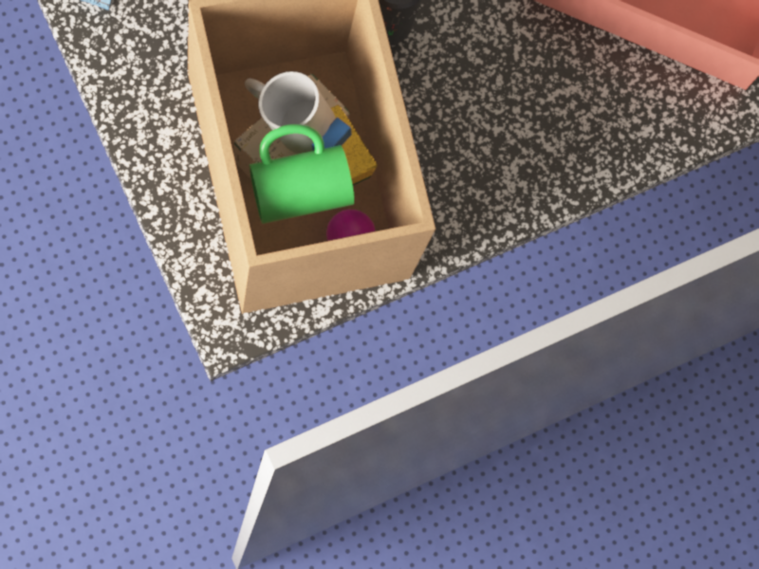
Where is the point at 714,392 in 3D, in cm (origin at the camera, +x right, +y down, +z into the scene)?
(56.9, 18.3, 298.8)

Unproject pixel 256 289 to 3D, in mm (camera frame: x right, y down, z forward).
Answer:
(-135, 6, 1930)

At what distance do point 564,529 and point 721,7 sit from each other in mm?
1044

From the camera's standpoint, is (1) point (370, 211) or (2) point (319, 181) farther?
(1) point (370, 211)

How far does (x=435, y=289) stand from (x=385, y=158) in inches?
39.09

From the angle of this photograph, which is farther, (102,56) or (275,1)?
(102,56)

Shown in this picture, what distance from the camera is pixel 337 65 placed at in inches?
83.25

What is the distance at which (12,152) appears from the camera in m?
2.955

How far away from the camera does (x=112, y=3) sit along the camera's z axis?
2.095m

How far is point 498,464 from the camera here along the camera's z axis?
2.919 meters

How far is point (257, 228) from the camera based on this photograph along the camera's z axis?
2.056 m

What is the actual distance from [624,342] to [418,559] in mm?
887

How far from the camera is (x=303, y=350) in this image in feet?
9.608

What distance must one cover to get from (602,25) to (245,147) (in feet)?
1.578

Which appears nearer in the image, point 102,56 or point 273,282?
point 273,282

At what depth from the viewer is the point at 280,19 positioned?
6.464 feet

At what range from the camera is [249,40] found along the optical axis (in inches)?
79.13

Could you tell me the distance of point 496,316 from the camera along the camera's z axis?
2978 millimetres

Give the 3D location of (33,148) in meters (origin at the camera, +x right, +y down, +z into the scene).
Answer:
(-0.581, -0.229, 2.961)

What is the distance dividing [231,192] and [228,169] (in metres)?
0.026

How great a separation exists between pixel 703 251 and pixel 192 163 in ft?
4.112
